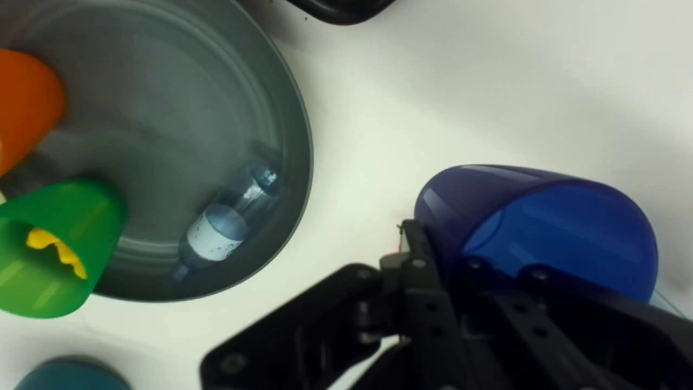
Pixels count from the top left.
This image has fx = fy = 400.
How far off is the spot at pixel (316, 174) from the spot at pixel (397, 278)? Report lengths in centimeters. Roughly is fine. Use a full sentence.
In the real scene, the spot at pixel (397, 278) and the spot at pixel (316, 174) are separated by 20 centimeters, point to point.

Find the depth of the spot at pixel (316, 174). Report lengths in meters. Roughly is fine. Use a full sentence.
Seen from the camera, the spot at pixel (316, 174) lies at a depth of 0.31 meters.

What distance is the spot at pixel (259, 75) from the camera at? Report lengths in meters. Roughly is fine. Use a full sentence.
Relative to the camera, the spot at pixel (259, 75) sits at a depth of 0.26 meters.

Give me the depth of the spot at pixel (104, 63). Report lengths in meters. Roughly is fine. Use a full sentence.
The spot at pixel (104, 63) sits 0.27 meters from the camera.

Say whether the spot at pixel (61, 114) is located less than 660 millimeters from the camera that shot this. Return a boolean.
true

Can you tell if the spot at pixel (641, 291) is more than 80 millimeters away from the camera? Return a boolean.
true

